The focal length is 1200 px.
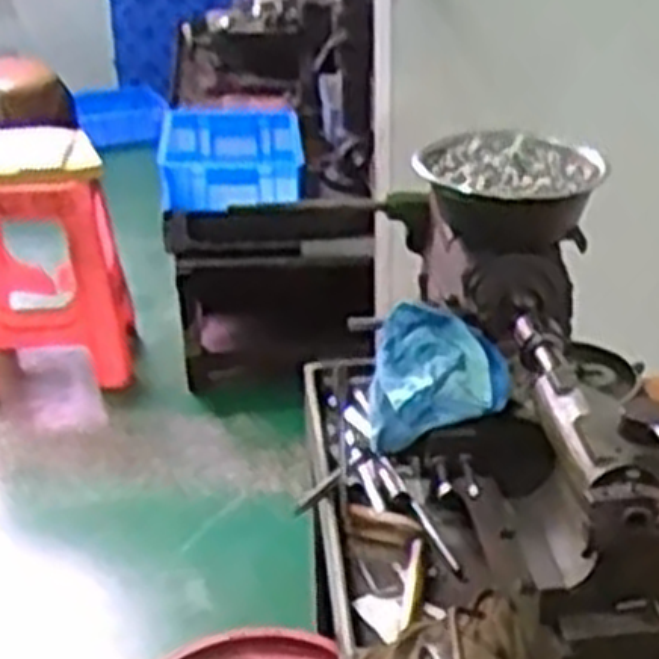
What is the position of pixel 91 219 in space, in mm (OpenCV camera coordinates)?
(-517, -232, 2815)

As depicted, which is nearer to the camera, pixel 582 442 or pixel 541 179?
pixel 582 442

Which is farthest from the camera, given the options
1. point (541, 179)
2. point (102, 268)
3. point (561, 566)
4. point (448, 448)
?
point (102, 268)

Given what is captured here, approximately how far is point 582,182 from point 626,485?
38.4 cm

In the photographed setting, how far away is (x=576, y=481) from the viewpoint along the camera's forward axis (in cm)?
86.0

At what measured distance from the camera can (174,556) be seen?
2.445m

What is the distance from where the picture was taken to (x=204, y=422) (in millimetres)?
2820

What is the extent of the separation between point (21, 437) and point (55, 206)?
20.67 inches

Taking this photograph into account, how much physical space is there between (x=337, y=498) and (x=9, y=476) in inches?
72.23

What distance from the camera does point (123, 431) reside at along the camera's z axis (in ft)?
9.176

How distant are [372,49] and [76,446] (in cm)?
107.1

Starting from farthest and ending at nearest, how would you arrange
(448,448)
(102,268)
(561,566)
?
(102,268)
(448,448)
(561,566)

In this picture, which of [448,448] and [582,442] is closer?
[582,442]

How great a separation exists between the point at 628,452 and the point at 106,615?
6.113 ft

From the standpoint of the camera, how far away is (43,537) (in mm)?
2579

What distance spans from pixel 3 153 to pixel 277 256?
24.93 inches

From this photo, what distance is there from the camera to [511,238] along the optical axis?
3.591 feet

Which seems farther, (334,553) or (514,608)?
(334,553)

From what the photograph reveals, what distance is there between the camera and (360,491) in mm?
1239

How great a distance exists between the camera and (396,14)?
7.882ft

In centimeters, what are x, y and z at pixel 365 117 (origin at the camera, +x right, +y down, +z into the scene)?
(8.5, -46.5, 277.3)

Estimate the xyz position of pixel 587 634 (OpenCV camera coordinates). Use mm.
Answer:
(183, 216, 824)

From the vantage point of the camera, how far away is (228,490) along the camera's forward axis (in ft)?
8.053
